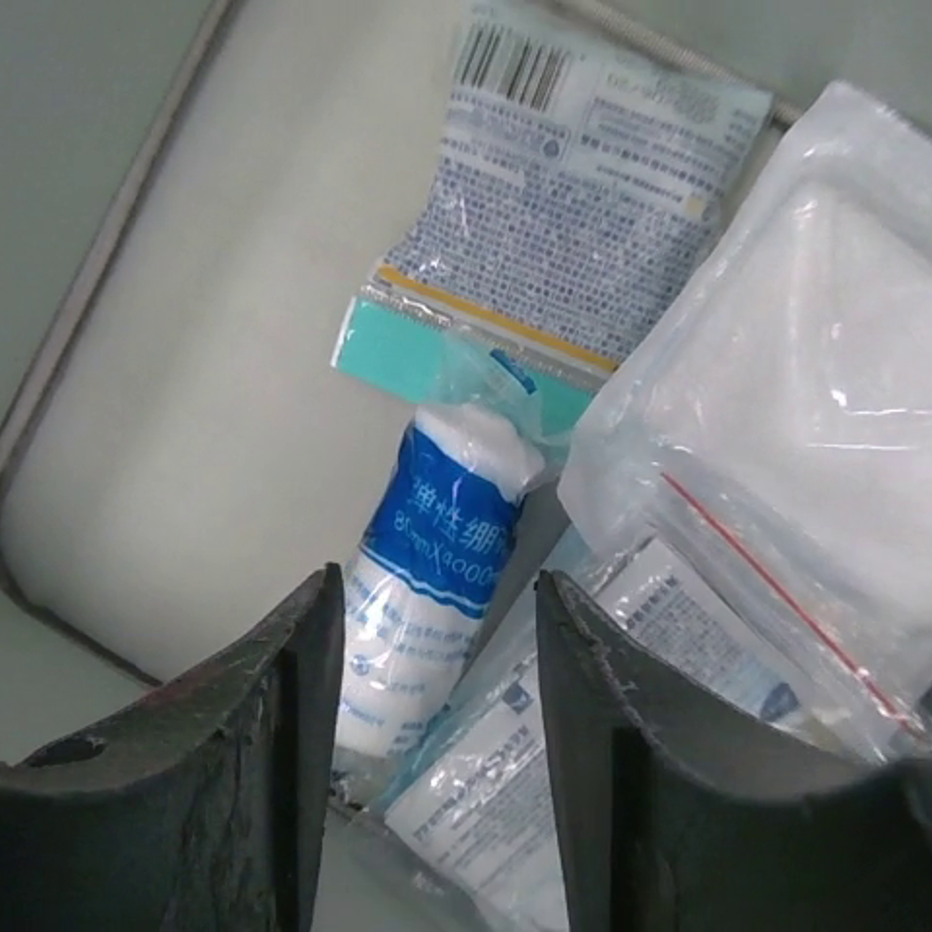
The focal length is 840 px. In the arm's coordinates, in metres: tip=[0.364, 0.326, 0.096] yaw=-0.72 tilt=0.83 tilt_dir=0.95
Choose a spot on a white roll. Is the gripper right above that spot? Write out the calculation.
White roll: pixel (435, 564)
Going straight down, the gripper lands at: (459, 560)
Gap right in the image ≈ -0.006 m
Gap up in the image ≈ -0.001 m
Image right, in the arm's axes = (cos(yaw), sin(yaw)) = (cos(-0.72), sin(-0.72)) = (0.752, -0.659)
Image up, in the arm's axes = (-sin(yaw), cos(yaw)) = (0.659, 0.752)
Move = gap right × image right + gap up × image up = -0.006 × (0.752, -0.659) + (-0.001) × (0.659, 0.752) = (-0.005, 0.003) m
New position = tip + move = (0.364, 0.326) + (-0.005, 0.003) = (0.359, 0.329) m
Length of the move = √((-0.005)² + 0.003²) = 0.006 m
Lined up (within 0.02 m)? 0.006 < 0.02, so yes
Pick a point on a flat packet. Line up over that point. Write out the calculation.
Flat packet: pixel (567, 195)
Going straight down, the gripper lands at: (459, 560)
Gap right in the image ≈ 0.022 m
Gap up in the image ≈ 0.081 m
Image right, in the arm's axes = (cos(yaw), sin(yaw)) = (cos(-0.72), sin(-0.72)) = (0.752, -0.659)
Image up, in the arm's axes = (-sin(yaw), cos(yaw)) = (0.659, 0.752)
Move = gap right × image right + gap up × image up = 0.022 × (0.752, -0.659) + 0.081 × (0.659, 0.752) = (0.070, 0.046) m
New position = tip + move = (0.364, 0.326) + (0.070, 0.046) = (0.434, 0.372) m
Length of the move = √(0.070² + 0.046²) = 0.084 m
Lined up to begin with (within 0.02 m)? 0.084 ≥ 0.02, so no
